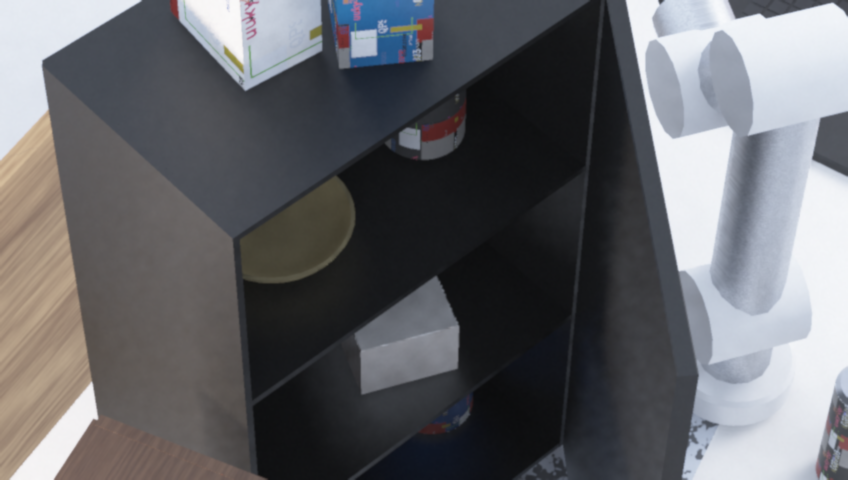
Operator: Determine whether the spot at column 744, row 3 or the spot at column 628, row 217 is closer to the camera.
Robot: the spot at column 628, row 217
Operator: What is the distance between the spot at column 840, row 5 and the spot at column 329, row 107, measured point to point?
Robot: approximately 0.99m
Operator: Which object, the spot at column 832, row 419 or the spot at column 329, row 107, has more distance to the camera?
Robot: the spot at column 832, row 419
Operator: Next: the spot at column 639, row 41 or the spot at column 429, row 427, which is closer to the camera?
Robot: the spot at column 429, row 427
